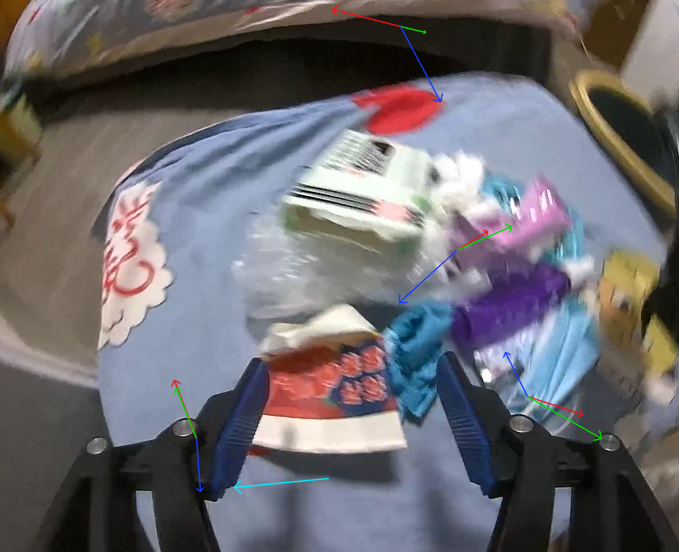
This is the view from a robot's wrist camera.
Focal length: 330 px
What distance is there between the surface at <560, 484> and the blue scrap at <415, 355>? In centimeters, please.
approx. 11.2 centimeters
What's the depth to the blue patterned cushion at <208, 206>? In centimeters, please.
approx. 24.7 centimeters
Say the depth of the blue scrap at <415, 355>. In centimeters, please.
approx. 16.7 centimeters
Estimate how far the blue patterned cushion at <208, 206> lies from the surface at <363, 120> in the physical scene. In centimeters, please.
approx. 15.6 centimeters
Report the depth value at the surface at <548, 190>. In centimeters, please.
approx. 21.0 centimeters
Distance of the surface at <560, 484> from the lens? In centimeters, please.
approx. 5.6 centimeters
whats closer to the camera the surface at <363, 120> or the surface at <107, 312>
the surface at <107, 312>
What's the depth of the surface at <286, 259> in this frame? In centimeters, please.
approx. 18.0 centimeters
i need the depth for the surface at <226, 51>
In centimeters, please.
approx. 80.1 centimeters
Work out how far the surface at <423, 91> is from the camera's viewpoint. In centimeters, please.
approx. 28.8 centimeters
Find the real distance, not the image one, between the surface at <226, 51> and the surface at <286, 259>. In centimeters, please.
approx. 99.0 centimeters
